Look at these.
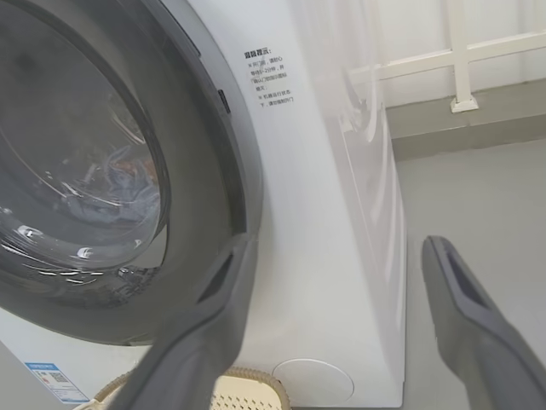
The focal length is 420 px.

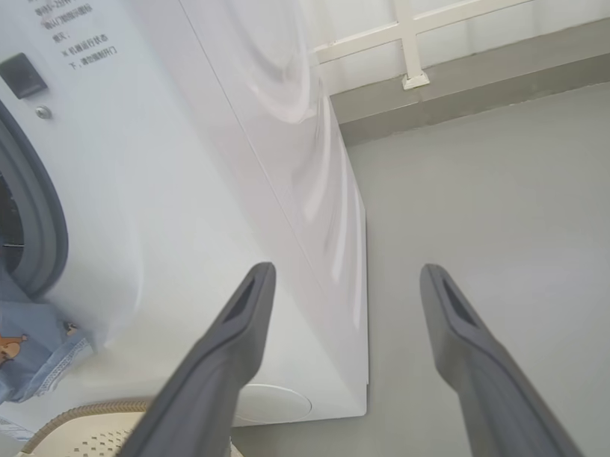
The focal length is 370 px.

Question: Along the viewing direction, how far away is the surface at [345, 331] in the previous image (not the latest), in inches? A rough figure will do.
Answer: 19 inches

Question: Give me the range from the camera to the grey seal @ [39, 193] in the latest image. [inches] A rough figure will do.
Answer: 11 inches

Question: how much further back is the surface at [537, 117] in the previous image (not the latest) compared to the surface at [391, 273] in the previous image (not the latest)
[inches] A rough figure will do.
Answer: 17 inches

